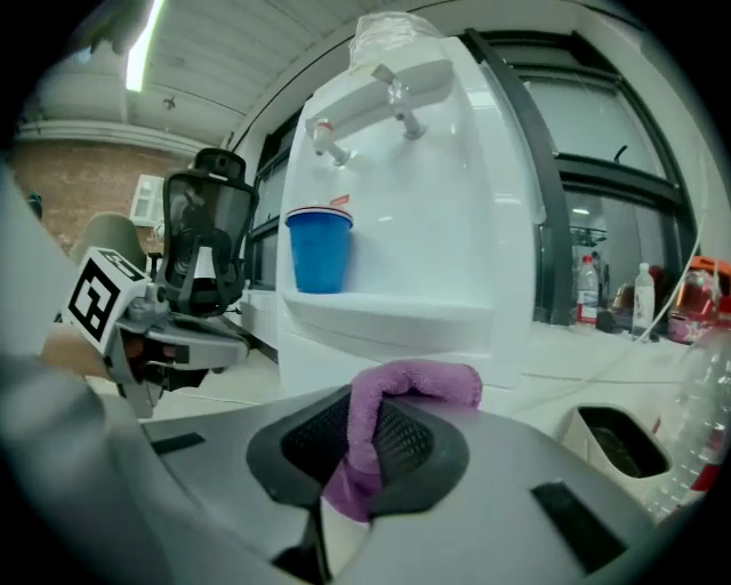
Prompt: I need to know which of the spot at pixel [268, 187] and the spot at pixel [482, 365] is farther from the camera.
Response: spot at pixel [268, 187]

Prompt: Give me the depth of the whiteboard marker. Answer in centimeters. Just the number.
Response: Not visible

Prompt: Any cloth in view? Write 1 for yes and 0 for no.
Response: 1

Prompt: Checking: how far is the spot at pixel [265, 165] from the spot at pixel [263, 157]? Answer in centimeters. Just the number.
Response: 34

